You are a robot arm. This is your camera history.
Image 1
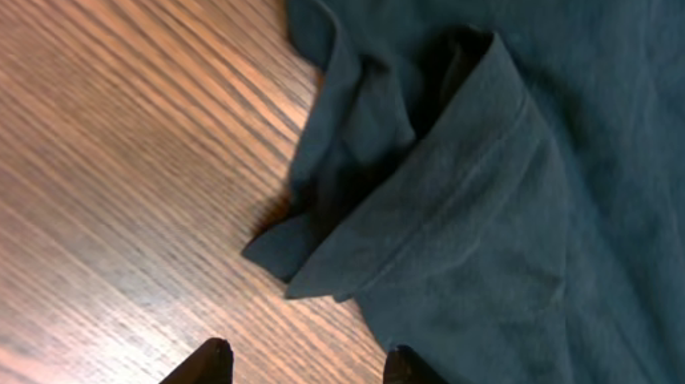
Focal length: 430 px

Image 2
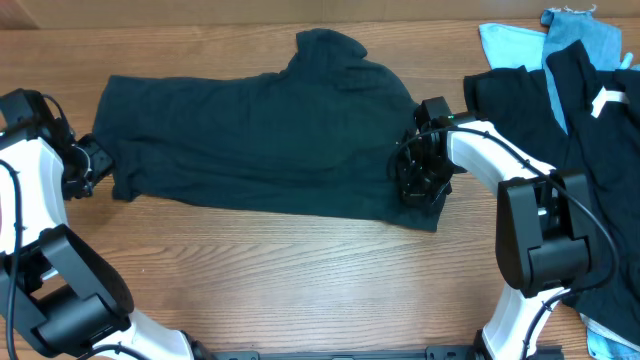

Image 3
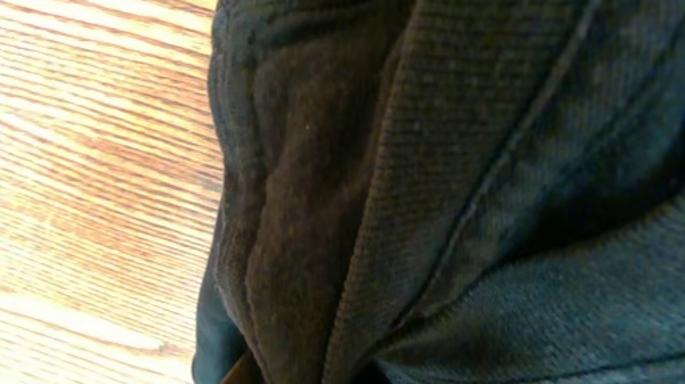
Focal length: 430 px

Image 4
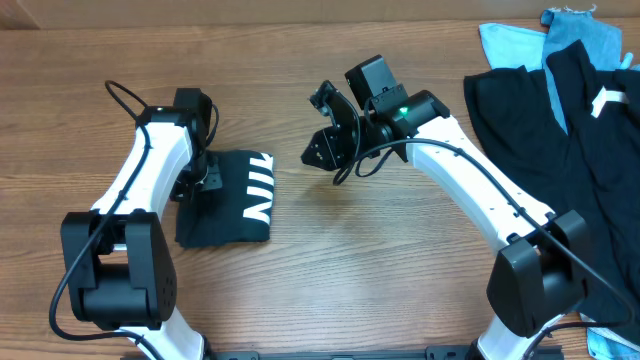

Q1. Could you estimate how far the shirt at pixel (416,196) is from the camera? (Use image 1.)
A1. 18.3cm

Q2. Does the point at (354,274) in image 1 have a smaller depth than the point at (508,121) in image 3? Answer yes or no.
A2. no

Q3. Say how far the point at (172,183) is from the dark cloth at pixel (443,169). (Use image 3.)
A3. 9.7cm

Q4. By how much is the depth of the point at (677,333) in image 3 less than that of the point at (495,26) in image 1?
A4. 6.3cm

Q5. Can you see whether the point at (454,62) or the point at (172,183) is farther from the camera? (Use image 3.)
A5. the point at (172,183)

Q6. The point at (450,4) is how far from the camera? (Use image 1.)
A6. 18.5cm

